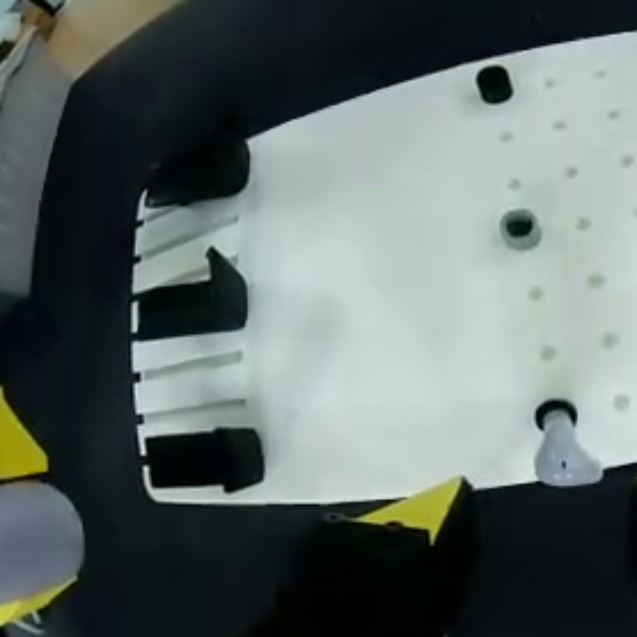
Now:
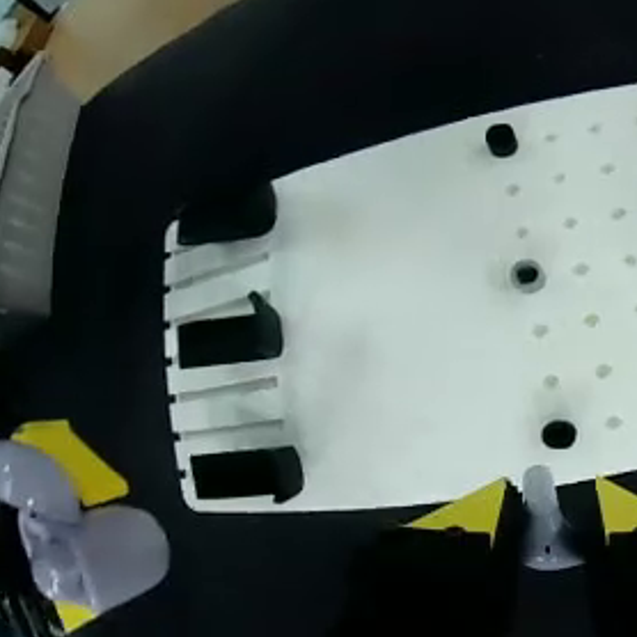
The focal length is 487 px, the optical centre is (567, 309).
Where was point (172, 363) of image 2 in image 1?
[137, 337]
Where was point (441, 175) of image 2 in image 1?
[427, 123]
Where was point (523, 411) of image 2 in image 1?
[514, 388]
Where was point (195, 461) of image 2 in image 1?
[150, 444]
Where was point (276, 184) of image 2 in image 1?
[251, 142]
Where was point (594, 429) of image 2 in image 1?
[598, 410]
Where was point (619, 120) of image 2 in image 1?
[626, 64]
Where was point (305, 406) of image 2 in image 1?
[270, 383]
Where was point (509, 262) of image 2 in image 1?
[500, 214]
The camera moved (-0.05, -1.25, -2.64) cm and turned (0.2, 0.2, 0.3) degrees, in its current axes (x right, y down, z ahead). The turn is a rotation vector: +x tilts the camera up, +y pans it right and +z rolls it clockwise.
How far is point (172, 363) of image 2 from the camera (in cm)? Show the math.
Same point in image 1: (137, 337)
Lens distortion: too large to triangulate
Depth ≈ 18.8 cm
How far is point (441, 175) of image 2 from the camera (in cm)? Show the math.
Same point in image 1: (427, 123)
Lens distortion: too large to triangulate
Depth ≈ 19.6 cm
